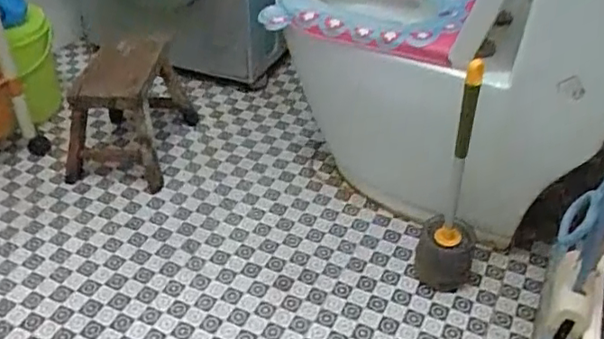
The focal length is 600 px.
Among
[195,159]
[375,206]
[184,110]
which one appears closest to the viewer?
[375,206]

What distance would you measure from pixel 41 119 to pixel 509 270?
4.217 ft

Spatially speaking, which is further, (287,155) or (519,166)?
(287,155)

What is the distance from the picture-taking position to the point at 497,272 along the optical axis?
1.275 meters

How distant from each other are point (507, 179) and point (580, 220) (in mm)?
251

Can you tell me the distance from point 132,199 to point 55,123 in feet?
1.307

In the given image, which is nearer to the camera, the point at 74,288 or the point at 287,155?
the point at 74,288

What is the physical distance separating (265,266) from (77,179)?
515mm

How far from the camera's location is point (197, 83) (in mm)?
1776

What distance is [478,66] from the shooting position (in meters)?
0.975

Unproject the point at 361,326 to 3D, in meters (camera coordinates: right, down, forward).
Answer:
(0.114, 0.305, 1.153)

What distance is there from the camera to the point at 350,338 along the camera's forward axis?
44.37 inches

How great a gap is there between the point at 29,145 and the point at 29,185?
0.444ft

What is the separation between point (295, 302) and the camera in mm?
1188

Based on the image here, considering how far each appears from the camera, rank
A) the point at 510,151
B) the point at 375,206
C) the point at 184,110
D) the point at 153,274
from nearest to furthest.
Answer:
1. the point at 510,151
2. the point at 153,274
3. the point at 375,206
4. the point at 184,110

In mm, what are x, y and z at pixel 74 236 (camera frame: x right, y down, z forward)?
(-497, 147, 1300)

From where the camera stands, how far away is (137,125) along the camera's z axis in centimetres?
152.0

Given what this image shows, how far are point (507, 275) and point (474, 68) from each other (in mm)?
509

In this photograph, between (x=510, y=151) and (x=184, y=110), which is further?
(x=184, y=110)

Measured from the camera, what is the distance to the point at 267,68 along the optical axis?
2.052m

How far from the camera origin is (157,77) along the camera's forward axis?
1.698 meters

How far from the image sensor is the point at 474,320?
1.174 meters

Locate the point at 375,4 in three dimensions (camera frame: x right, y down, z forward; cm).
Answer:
(17.7, -39.8, 143.4)
